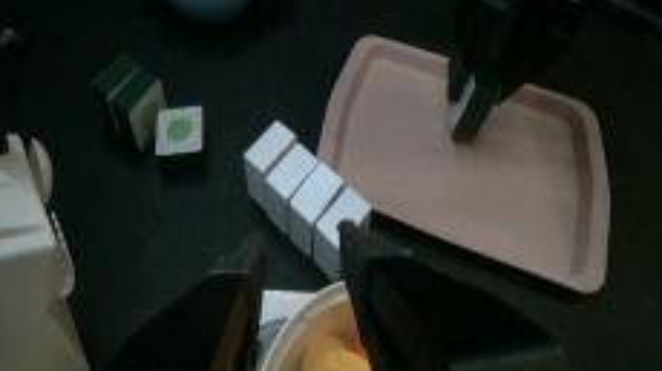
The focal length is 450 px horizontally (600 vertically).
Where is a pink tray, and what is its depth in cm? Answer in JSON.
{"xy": [531, 194], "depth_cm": 38.6}
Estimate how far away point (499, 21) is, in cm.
28.0
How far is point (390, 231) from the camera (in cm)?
36.8
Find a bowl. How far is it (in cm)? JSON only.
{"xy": [217, 1], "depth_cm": 44.8}
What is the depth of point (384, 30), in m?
0.483
